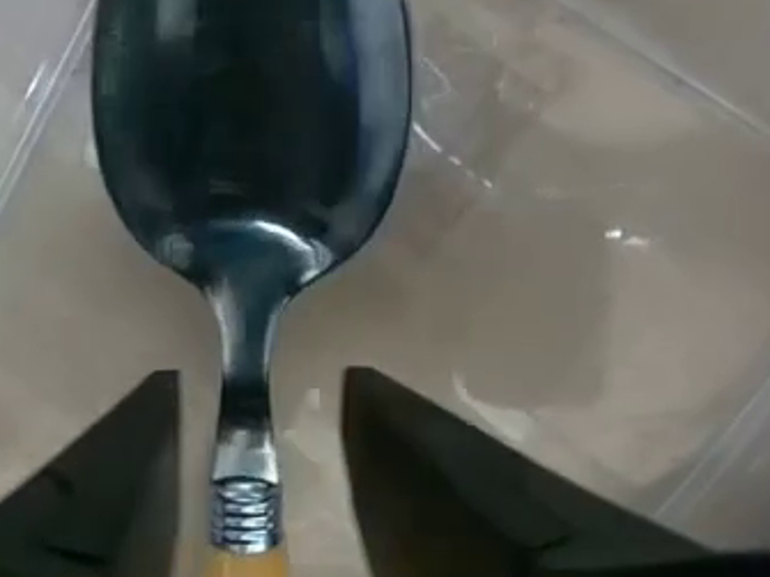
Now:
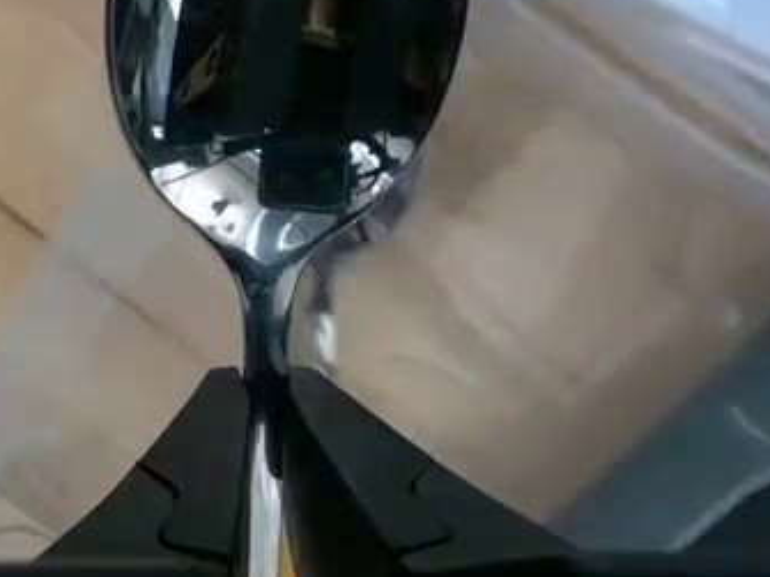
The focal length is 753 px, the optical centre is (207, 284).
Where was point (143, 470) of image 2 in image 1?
on the gripper
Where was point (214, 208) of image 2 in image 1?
moved
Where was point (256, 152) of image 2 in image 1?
moved
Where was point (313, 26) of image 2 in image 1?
moved
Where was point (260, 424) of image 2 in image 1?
on the gripper
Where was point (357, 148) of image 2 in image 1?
moved
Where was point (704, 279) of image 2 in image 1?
out of view
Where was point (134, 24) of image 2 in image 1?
moved
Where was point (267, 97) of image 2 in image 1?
moved
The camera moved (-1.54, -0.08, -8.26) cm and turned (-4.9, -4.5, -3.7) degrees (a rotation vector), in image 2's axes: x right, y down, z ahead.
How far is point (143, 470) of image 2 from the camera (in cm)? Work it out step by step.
In image 1: it moves with the camera, so can't triangulate
Depth by eye ≈ 7.5 cm
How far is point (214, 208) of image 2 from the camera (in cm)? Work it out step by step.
In image 1: it moved, so can't triangulate
Depth by eye ≈ 9.1 cm
